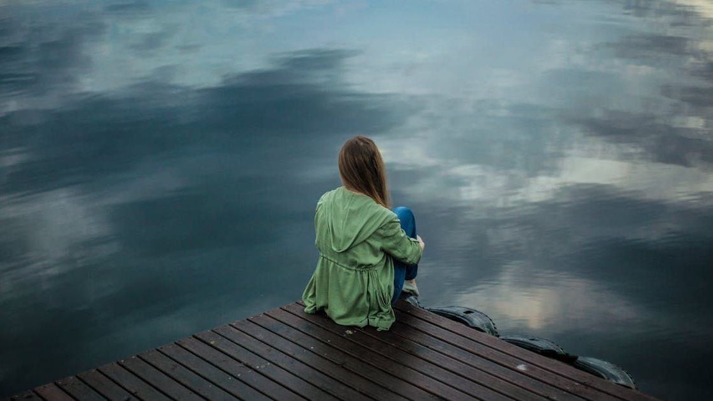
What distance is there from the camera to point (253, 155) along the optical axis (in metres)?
8.93

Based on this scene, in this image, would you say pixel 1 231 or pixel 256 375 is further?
pixel 1 231

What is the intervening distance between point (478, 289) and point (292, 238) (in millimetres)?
1796

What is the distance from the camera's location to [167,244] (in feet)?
23.3

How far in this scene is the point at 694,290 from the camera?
6.39 metres

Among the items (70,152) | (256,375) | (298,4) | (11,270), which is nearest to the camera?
(256,375)

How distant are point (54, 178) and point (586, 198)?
552 centimetres

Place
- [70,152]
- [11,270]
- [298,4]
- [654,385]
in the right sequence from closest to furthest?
[654,385] < [11,270] < [70,152] < [298,4]

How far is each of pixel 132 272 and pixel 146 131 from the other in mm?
3259

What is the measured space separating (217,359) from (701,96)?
8549 mm

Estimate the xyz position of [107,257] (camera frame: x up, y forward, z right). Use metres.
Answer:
(-0.49, 6.91, -2.16)

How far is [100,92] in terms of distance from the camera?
11.0 m

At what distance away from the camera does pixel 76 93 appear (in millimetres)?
10930

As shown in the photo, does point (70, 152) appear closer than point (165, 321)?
No

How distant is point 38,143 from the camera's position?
9.34 metres

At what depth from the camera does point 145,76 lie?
11609 millimetres

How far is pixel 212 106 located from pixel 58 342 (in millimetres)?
5042

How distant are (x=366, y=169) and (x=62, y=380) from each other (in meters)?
1.64

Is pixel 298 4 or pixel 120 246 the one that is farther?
pixel 298 4

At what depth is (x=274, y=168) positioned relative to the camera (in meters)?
8.64

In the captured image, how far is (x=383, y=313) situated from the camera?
3.90m

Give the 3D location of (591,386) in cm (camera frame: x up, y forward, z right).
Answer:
(-79, 339, 100)

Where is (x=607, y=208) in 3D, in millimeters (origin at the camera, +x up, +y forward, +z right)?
(-80, 7656, 2411)
